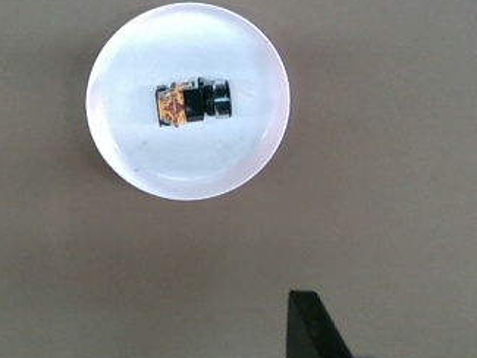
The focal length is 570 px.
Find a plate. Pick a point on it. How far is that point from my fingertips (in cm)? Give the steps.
Where the fingertips would meet: pixel (126, 304), depth ~ 16.4 cm
Plate: pixel (178, 43), depth ~ 51.7 cm
Forward = object depth - fingertip depth = 51.7 - 16.4 = 35.3 cm
Right of the fingertips ~ 2.4 cm
Down from the fingertips ~ -10.9 cm
Distance = sqrt(forward**2 + right**2 + down**2) = sqrt(35.3**2 + 2.4**2 + (-10.9)**2) = 37.0 cm
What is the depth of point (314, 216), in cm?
56.2
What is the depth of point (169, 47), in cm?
51.8
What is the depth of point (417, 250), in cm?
57.2
